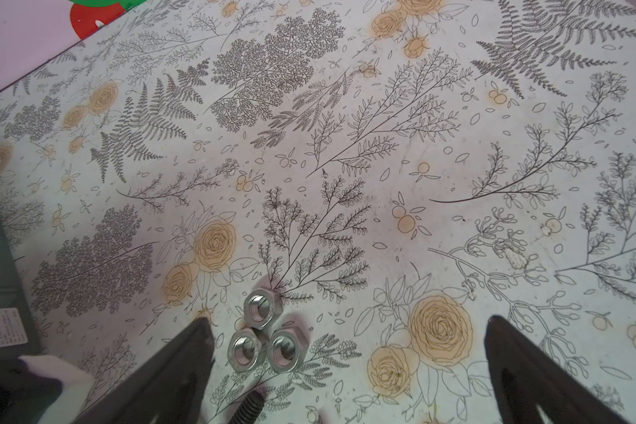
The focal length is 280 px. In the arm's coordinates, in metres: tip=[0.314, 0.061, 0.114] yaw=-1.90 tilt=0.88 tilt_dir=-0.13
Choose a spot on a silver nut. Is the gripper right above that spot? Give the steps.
Silver nut: pixel (288, 344)
Spot straight below the gripper: (386, 318)
Offset right in the image: about -0.068 m
Offset up in the image: about -0.017 m
Image right, in the arm's axes = (cos(yaw), sin(yaw)) = (cos(-1.90), sin(-1.90)) = (-0.323, -0.946)
Image up, in the arm's axes = (-sin(yaw), cos(yaw)) = (0.946, -0.323)
Move = offset right * image right + offset up * image up = -0.068 * (-0.323, -0.946) + (-0.017) * (0.946, -0.323) = (0.006, 0.070) m
New position = tip + move = (0.314, 0.061) + (0.006, 0.070) = (0.320, 0.131) m
Distance to move = sqrt(0.006^2 + 0.070^2) = 0.070 m
Lined up (within 0.02 m)? 0.070 >= 0.02, so no
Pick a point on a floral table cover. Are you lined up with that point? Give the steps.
Floral table cover: pixel (394, 126)
Spot straight below the gripper: (386, 318)
Offset right in the image: about 0.013 m
Offset up in the image: about 0.135 m
Image right, in the arm's axes = (cos(yaw), sin(yaw)) = (cos(-1.90), sin(-1.90)) = (-0.323, -0.946)
Image up, in the arm's axes = (-sin(yaw), cos(yaw)) = (0.946, -0.323)
Move = offset right * image right + offset up * image up = 0.013 * (-0.323, -0.946) + 0.135 * (0.946, -0.323) = (0.124, -0.056) m
New position = tip + move = (0.314, 0.061) + (0.124, -0.056) = (0.438, 0.005) m
Distance to move = sqrt(0.124^2 + (-0.056)^2) = 0.136 m
Lined up (within 0.02 m)? 0.136 >= 0.02, so no
